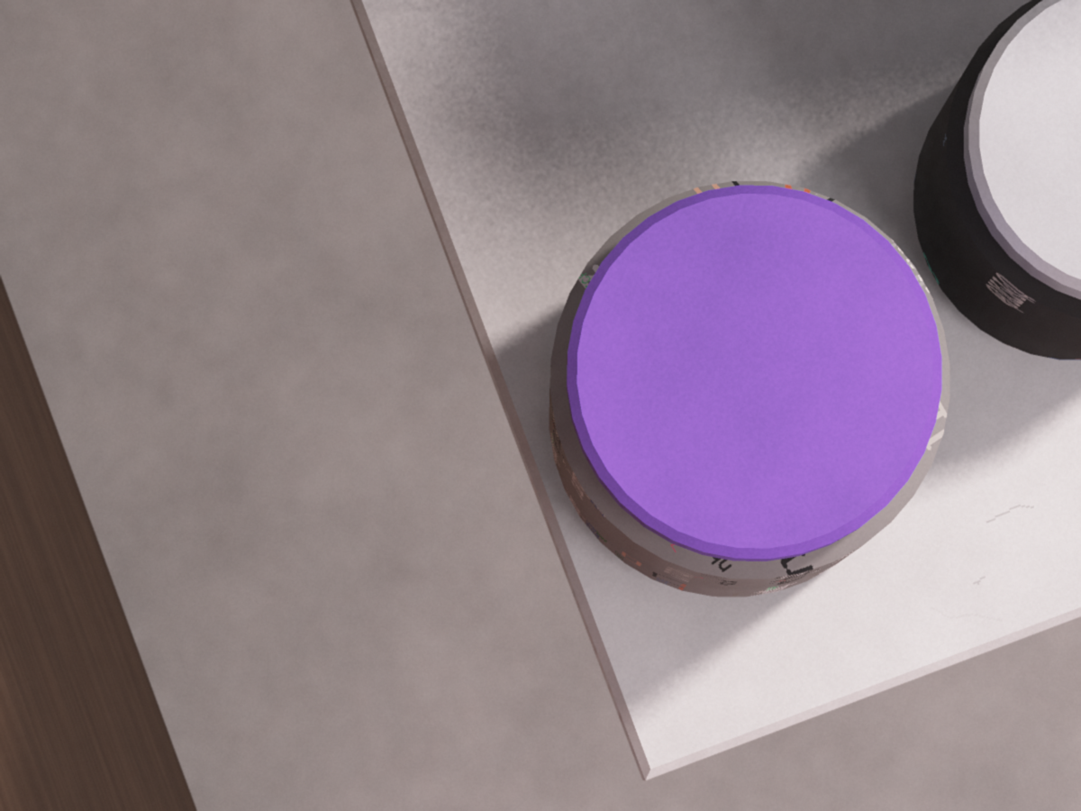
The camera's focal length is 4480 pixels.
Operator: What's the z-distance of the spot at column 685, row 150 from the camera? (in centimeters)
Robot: 102.2
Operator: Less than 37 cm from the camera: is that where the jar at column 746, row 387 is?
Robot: no
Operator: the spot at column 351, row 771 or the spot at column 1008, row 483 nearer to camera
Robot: spot at column 1008, row 483
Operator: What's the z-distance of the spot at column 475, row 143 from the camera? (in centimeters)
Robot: 102.2
